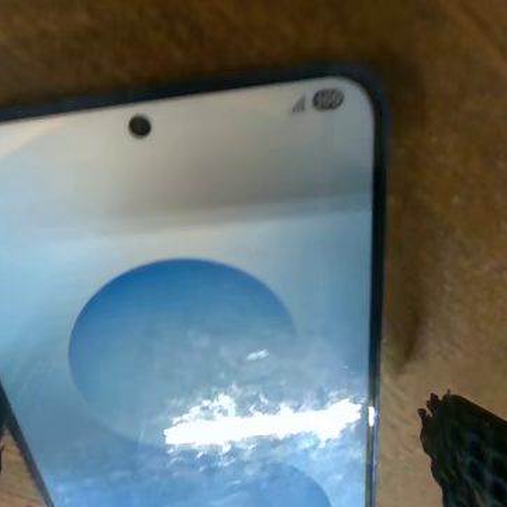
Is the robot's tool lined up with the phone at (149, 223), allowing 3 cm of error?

no

